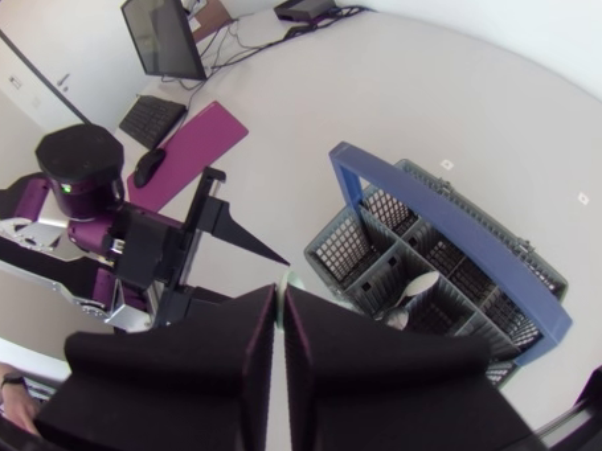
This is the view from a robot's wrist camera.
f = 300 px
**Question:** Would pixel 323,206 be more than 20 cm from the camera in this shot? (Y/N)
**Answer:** Y

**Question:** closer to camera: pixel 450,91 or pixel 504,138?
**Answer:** pixel 504,138

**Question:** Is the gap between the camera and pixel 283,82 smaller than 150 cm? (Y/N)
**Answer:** Y

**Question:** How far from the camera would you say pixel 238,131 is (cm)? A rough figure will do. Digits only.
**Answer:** 65

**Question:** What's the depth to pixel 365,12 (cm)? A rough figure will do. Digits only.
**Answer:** 75

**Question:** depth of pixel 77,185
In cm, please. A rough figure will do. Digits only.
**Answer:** 17

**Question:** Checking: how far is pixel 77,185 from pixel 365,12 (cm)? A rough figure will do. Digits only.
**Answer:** 94

